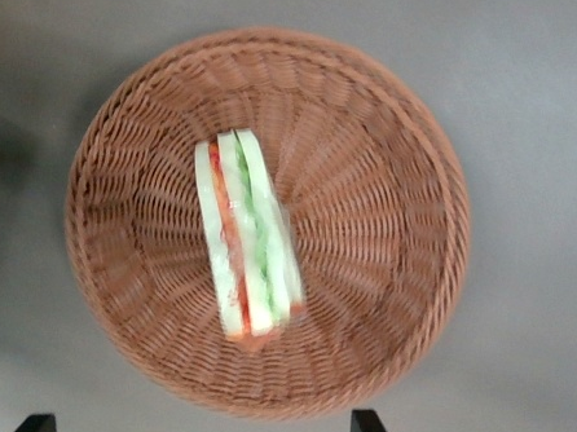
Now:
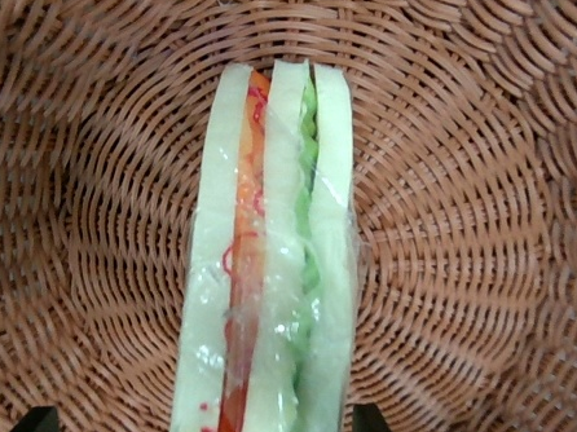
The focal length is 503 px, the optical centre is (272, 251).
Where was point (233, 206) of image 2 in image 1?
[218, 213]
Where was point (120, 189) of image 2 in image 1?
[164, 223]
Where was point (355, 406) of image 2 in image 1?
on the gripper
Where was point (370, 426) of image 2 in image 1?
on the gripper
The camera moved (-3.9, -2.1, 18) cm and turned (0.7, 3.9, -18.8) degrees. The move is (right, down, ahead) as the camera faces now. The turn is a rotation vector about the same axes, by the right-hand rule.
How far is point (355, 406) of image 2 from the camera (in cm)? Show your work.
Match in image 1: it moves with the camera, so can't triangulate
Estimated depth: about 14.6 cm
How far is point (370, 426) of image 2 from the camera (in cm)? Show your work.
Match in image 1: it moves with the camera, so can't triangulate
Estimated depth: about 13.3 cm
